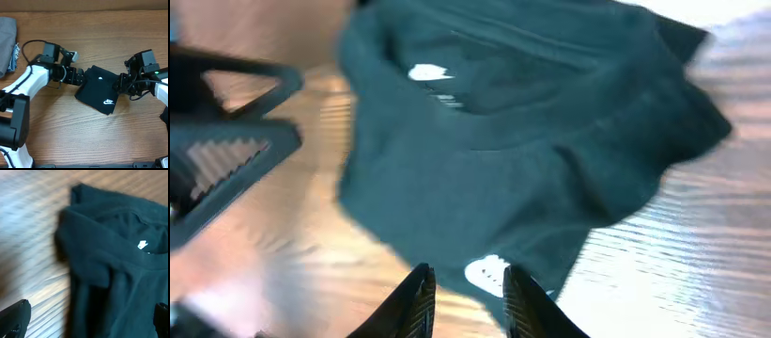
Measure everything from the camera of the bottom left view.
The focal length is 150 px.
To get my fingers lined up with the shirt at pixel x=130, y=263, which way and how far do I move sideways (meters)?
right: 0.038
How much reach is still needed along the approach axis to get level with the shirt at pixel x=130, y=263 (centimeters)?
6.1
